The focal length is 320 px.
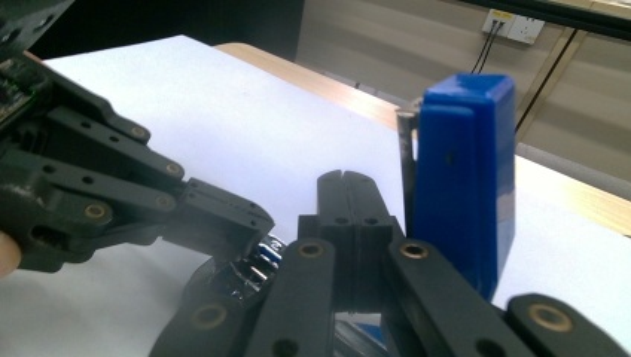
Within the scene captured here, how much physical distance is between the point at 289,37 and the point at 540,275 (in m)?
1.136

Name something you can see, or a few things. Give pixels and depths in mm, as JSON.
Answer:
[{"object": "raised blue lid", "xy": [465, 185], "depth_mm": 69}]

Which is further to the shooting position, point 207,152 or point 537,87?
point 537,87

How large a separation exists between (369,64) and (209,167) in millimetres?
1313

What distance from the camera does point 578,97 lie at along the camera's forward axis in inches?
43.22

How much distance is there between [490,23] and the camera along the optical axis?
1114 mm

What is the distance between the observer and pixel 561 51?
3.486 ft

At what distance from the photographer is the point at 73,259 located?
0.099m

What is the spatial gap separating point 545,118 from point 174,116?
132.4 centimetres

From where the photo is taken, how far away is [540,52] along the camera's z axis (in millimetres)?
1093

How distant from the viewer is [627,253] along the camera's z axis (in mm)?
218

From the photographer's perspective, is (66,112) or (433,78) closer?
(66,112)

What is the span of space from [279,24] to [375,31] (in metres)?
0.464

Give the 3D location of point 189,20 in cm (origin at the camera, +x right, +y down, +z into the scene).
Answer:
(-31.8, -40.0, 81.5)

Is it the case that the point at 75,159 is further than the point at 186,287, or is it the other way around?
the point at 186,287

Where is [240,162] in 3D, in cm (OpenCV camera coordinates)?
(-5.6, -1.1, 24.4)

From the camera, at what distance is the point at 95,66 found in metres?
0.341

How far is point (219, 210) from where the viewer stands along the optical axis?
0.126 m
